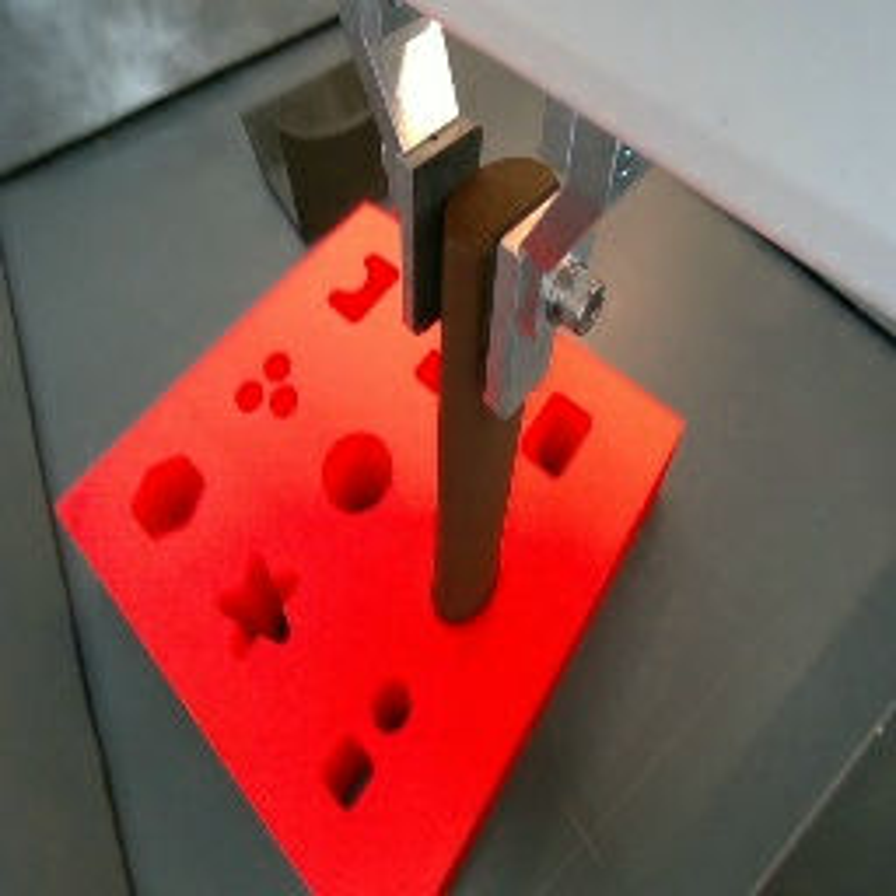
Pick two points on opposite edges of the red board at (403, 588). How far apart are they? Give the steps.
Real span ≈ 23.3 cm
Edges: (149, 416), (551, 689)
Span in the image = √((551 - 149)² + (689 - 416)²) = 486 px
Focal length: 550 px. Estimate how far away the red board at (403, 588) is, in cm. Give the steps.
Distance = focal length · real span / span in the image = 550 · 23.3 / 486 = 26.4 cm
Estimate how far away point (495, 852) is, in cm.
24.3
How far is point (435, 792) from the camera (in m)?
0.210
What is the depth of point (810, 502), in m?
0.310
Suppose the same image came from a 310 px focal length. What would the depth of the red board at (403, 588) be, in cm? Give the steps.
Distance = focal length · real span / span in the image = 310 · 23.3 / 486 = 14.9 cm
